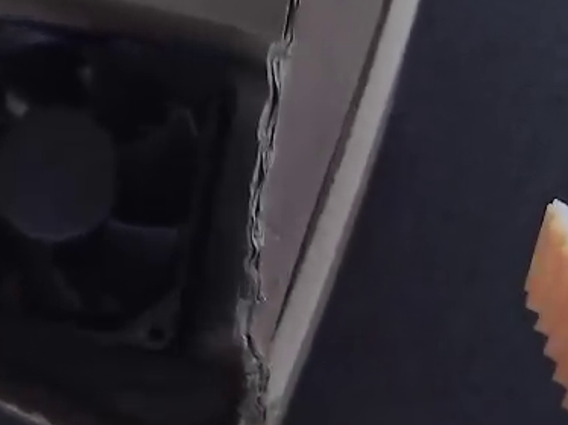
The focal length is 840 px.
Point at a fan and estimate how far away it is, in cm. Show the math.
Location: (87, 181)
Opposite edges: (30, 314), (102, 36)
Size in the image = √((102 − 30)² + (314 − 36)²) = 287 px
Physical size ≈ 9.5 cm
Depth = focal length × physical size / size in the image = 840 × 9.5 / 287 = 27.8 cm
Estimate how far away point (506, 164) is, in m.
0.271
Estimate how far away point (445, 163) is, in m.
0.274
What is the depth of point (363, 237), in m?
0.268
